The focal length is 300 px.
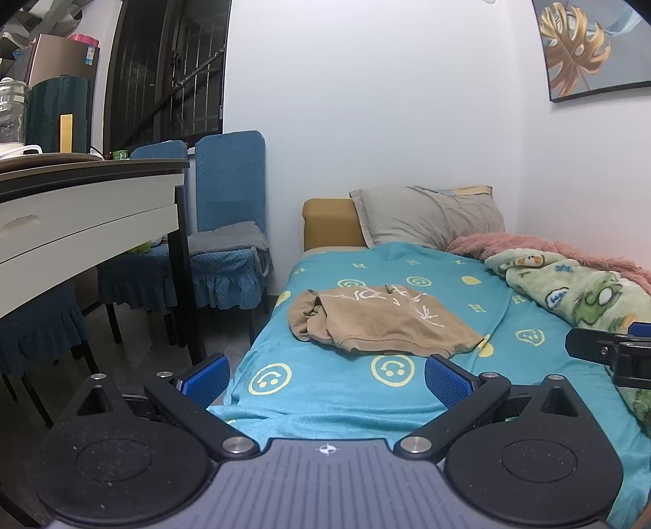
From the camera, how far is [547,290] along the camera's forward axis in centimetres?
69.4

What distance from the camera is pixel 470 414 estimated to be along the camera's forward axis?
0.232ft

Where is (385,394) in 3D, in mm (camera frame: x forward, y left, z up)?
(429, -86, -167)

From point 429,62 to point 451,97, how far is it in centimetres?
21.5

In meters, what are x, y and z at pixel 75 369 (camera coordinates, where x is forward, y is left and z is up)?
(0.955, 1.127, -0.382)

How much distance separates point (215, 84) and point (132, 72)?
2.321 ft

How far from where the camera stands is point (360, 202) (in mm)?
1277

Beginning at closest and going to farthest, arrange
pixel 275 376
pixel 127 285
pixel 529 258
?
pixel 275 376 → pixel 529 258 → pixel 127 285

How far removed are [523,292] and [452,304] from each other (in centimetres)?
27.9

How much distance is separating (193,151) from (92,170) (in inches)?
43.56

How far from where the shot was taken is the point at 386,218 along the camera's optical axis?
3.976 ft

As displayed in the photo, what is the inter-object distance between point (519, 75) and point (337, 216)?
4.299 feet

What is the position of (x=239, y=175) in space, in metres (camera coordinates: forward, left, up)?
(1.365, 0.434, 0.522)

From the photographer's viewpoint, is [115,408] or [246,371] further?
[246,371]

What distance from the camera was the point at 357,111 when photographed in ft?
4.19

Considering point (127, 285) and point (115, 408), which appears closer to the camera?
point (115, 408)

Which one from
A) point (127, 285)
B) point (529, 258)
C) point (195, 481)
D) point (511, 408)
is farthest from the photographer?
point (127, 285)

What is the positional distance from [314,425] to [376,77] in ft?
4.84

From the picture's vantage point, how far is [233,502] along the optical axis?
0.137ft

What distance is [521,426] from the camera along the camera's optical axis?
0.06 metres

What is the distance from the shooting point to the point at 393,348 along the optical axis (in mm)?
514

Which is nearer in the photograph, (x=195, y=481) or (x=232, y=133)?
(x=195, y=481)

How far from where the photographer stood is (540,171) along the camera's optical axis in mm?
1131
